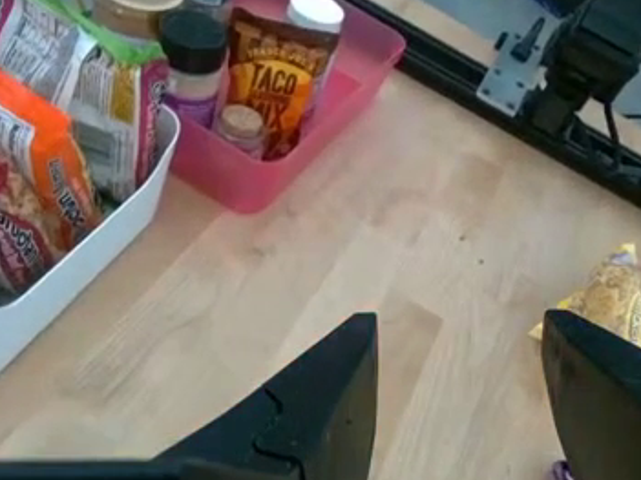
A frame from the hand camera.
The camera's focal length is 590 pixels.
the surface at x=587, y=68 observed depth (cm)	56.2
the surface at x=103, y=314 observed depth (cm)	38.8
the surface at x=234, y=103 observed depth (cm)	45.9
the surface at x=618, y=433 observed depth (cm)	7.2
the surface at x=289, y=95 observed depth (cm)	46.1
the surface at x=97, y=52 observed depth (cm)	34.1
